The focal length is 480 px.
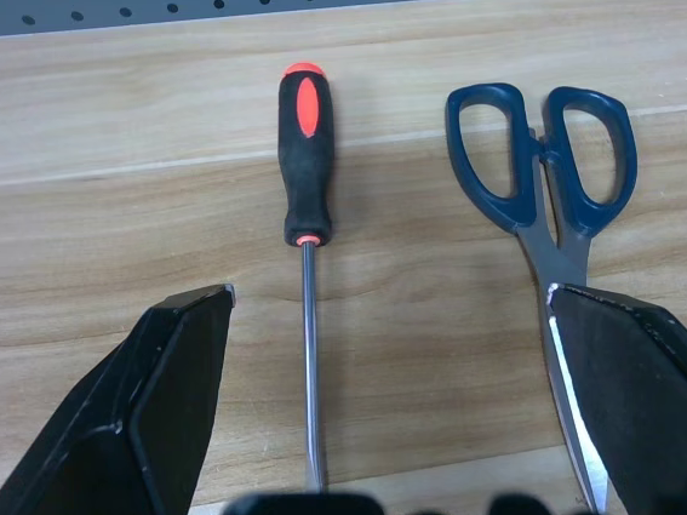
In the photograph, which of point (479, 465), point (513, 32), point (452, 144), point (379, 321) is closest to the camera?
point (479, 465)

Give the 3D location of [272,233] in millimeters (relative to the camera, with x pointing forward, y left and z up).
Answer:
(189, 28, 9)

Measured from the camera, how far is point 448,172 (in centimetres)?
20.2

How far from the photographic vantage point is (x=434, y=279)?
180mm

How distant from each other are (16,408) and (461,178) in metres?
0.182

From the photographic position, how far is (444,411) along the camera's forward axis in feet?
0.518

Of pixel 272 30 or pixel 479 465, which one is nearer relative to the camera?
pixel 479 465

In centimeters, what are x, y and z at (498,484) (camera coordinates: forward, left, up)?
(14.8, -4.9, -7.2)

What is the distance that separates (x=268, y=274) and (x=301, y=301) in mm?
17

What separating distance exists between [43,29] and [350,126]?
0.561ft

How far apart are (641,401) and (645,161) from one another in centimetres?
16.8

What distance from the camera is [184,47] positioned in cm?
23.7

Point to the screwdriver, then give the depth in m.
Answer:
[304, 184], 0.181 m

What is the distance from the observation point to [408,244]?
187 mm

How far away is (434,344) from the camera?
16.8cm

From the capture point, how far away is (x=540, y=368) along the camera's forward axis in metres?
0.164

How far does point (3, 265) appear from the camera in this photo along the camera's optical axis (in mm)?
183

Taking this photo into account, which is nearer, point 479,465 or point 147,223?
point 479,465
